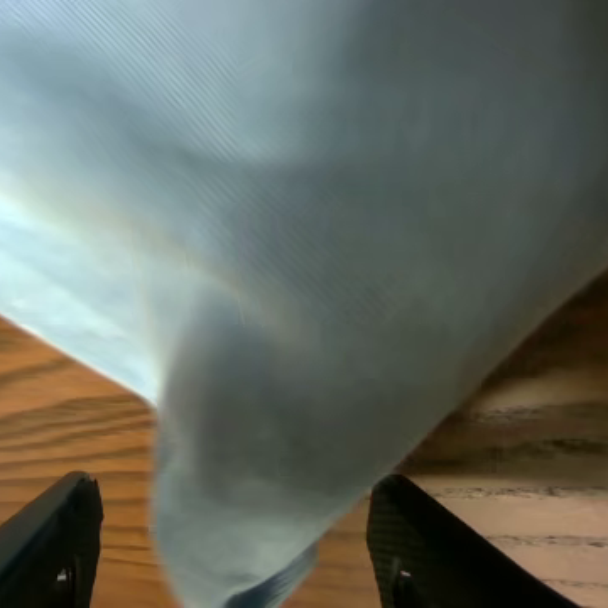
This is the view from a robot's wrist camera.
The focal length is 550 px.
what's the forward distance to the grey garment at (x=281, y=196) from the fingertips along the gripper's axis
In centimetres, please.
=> 2.0 centimetres
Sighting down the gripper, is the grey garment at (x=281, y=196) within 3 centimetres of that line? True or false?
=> False
